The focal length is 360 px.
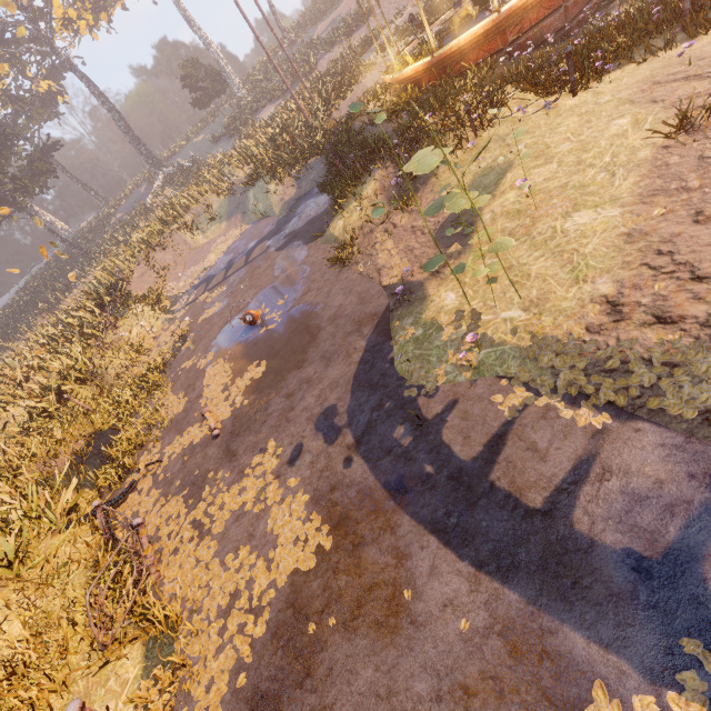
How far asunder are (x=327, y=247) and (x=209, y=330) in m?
5.03

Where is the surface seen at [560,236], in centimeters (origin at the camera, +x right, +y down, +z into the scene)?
(307, -179, 532)

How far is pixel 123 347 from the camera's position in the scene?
49.0 feet

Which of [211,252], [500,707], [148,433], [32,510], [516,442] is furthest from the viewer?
[211,252]

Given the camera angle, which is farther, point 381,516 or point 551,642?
point 381,516

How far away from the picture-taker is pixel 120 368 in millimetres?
14133

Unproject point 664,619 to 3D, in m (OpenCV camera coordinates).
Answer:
(2.38, 2.03, 2.73)

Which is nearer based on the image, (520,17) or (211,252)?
(520,17)

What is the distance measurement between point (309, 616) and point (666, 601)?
3.53 meters

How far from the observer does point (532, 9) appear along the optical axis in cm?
1042

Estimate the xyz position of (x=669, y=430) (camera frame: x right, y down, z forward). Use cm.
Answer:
(305, 73, 346)

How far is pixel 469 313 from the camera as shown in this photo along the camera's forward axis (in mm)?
5715

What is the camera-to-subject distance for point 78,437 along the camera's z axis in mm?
10586

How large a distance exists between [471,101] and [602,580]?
34.8 feet

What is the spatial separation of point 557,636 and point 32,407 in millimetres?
17636

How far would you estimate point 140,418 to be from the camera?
10820 mm

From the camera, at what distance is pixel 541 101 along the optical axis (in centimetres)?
801

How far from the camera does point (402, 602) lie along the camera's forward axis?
379cm

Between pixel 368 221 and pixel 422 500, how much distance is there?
23.4 feet

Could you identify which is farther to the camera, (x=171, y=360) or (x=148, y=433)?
(x=171, y=360)

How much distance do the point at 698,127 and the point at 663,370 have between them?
4.09 metres

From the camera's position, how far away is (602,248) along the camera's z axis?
4.72 m

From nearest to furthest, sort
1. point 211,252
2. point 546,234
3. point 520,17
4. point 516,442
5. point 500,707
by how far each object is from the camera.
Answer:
point 500,707, point 516,442, point 546,234, point 520,17, point 211,252
